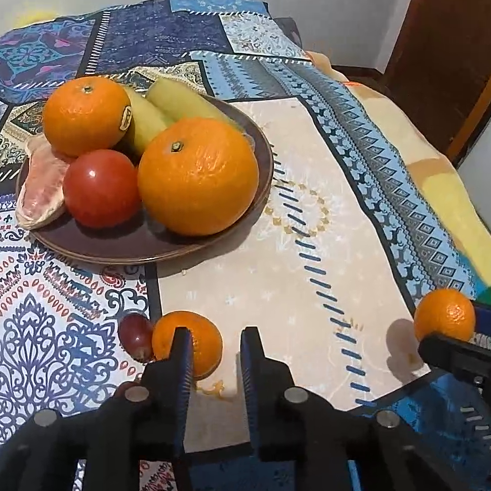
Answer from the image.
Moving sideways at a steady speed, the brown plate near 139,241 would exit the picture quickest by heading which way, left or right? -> left
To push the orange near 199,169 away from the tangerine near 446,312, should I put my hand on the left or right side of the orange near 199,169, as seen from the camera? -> right
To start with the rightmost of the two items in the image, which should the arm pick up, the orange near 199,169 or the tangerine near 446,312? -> the tangerine
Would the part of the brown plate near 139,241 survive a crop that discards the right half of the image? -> yes
